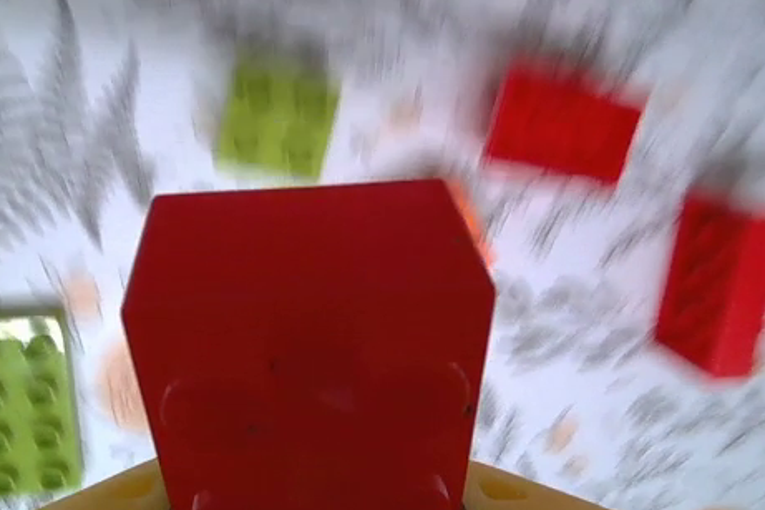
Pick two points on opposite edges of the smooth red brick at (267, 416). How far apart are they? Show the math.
Actual size: about 3.0 cm
Edge pixels: (148, 416), (475, 416)
Size in pixels = 475 - 148 = 327 px
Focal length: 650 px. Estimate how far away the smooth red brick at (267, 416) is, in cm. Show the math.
Distance from the camera = focal length * actual size / size in pixels = 650 * 3.0 / 327 = 6.0 cm
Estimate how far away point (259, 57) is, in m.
0.197
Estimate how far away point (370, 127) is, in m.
0.210
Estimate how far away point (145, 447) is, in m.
0.230
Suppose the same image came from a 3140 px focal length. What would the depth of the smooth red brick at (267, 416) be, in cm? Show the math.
Distance from the camera = focal length * actual size / size in pixels = 3140 * 3.0 / 327 = 28.8 cm
